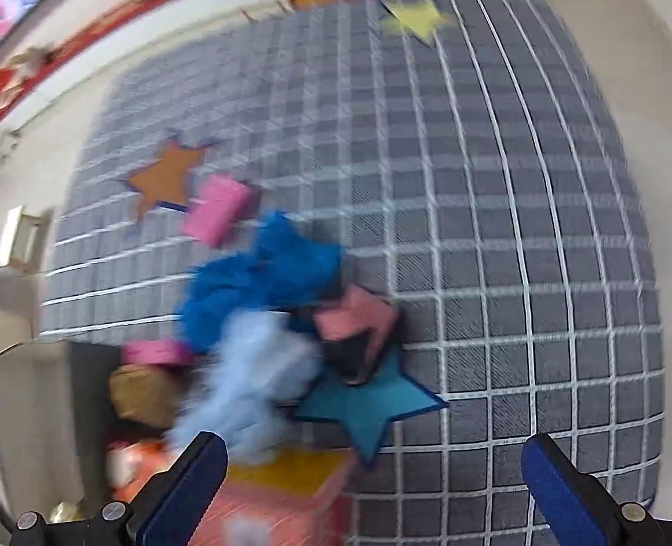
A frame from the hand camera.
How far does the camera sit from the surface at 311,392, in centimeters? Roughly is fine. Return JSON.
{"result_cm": 29}

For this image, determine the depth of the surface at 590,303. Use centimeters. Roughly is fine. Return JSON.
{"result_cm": 25}

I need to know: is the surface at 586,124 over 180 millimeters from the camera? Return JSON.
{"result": true}

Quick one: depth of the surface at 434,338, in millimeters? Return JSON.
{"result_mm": 282}

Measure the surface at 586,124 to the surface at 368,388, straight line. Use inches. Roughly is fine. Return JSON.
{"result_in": 14}

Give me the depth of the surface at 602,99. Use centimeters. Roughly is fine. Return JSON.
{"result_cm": 30}

